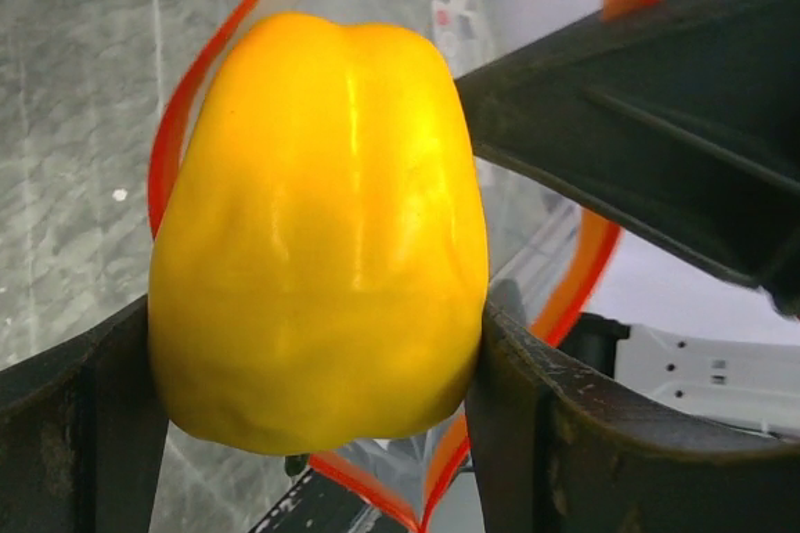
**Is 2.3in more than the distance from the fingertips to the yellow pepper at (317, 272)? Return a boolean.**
True

